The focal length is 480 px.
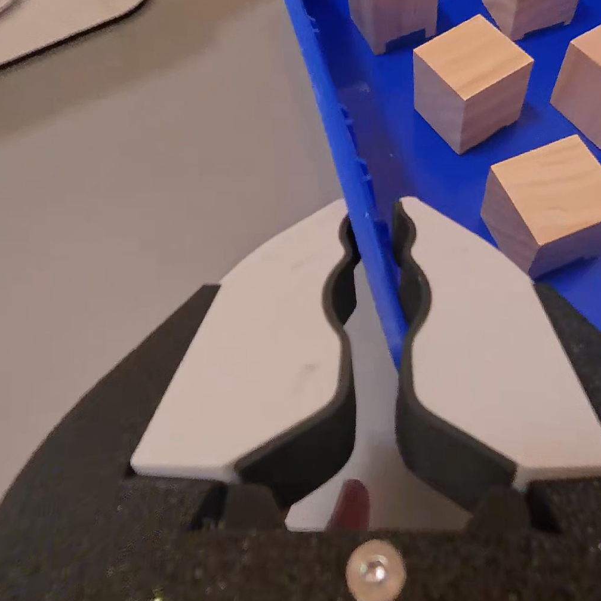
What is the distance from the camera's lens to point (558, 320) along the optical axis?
80 millimetres

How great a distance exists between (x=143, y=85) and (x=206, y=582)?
0.294 m

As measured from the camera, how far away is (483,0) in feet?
0.805

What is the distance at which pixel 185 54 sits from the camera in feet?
0.956

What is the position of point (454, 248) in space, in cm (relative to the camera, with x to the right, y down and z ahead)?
(3.4, -1.2, 9.9)

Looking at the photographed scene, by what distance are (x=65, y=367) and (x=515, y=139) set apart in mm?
232

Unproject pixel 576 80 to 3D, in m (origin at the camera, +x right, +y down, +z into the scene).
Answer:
(0.128, -0.103, 0.194)

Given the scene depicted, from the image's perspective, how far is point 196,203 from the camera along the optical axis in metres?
0.249

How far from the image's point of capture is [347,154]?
0.126 metres

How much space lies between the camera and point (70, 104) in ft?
0.967

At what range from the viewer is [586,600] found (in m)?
0.047

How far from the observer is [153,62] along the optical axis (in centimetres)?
29.4

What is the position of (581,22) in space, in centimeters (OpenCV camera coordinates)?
(15.9, -16.0, 23.3)

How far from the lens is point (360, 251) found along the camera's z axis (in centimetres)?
11.6
